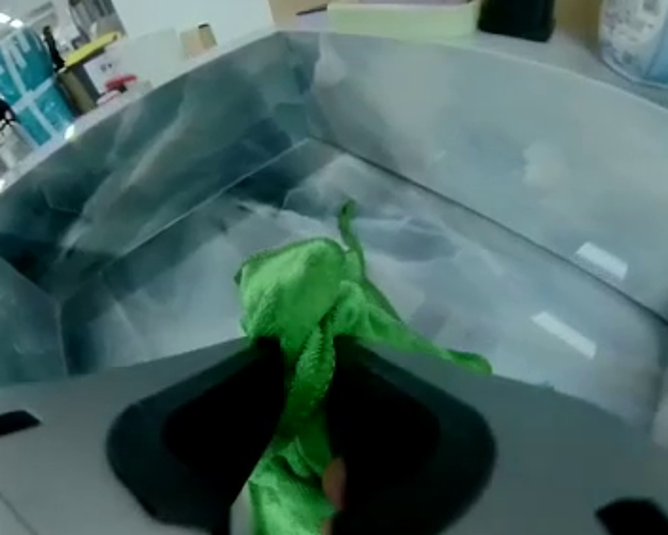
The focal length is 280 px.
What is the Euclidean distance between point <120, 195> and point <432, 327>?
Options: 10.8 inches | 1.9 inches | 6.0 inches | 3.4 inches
10.8 inches
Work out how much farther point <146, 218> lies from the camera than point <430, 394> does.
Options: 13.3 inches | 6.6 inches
6.6 inches
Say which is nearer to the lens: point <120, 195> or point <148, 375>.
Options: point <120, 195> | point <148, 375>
point <148, 375>
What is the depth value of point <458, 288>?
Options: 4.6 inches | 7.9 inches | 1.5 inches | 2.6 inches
7.9 inches
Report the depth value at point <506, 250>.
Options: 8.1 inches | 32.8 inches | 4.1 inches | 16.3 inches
8.1 inches
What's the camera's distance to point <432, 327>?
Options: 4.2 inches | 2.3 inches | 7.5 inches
7.5 inches
